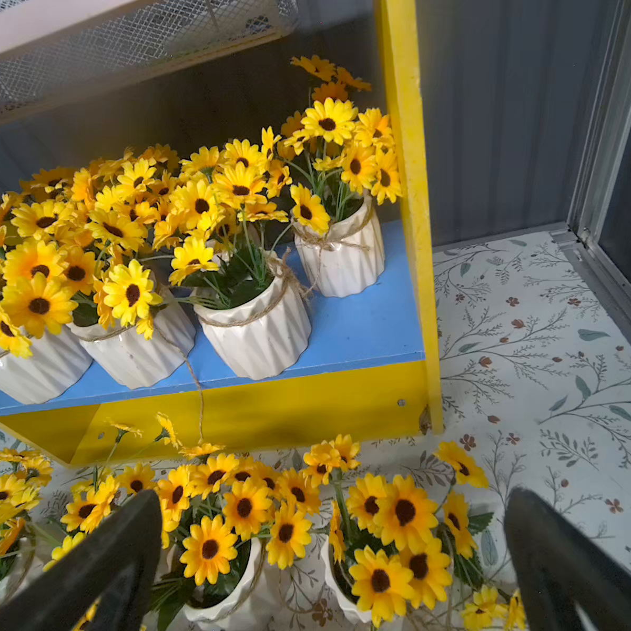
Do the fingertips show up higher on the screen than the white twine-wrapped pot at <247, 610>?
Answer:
yes
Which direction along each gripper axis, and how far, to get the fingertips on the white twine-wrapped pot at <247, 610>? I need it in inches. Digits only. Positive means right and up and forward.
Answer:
-3.0, -9.8, 3.7
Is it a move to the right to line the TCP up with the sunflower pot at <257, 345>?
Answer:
no
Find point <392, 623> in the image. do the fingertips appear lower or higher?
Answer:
higher
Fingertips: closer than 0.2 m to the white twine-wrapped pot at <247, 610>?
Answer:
no
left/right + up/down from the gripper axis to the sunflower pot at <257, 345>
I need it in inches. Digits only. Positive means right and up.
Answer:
-2.8, -2.9
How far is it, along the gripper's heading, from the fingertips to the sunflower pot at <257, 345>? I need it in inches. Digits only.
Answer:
7.7
